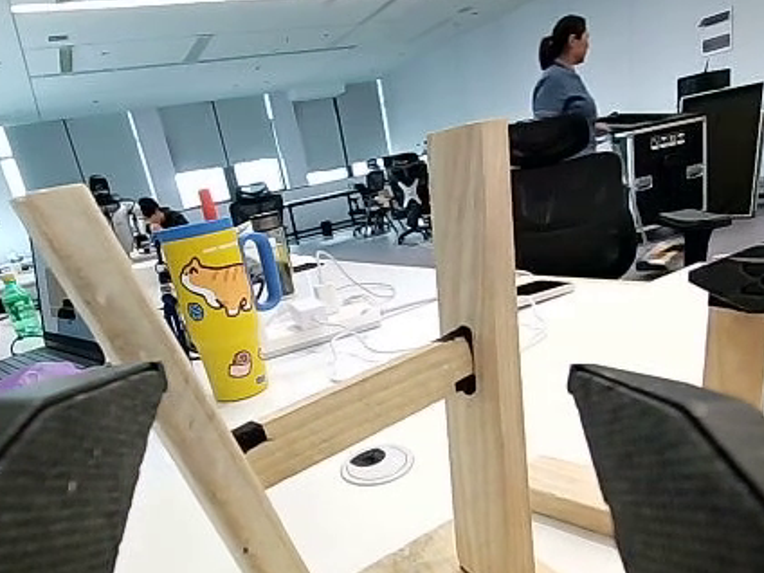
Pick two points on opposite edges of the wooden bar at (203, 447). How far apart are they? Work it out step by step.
Real size ≈ 1.9 cm
Edges: (177, 464), (229, 432)
Size in pixels = sqrt((229 - 177)^2 + (464 - 432)^2) = 61 px
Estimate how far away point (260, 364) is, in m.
0.649
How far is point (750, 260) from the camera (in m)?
0.235
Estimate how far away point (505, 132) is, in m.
0.228
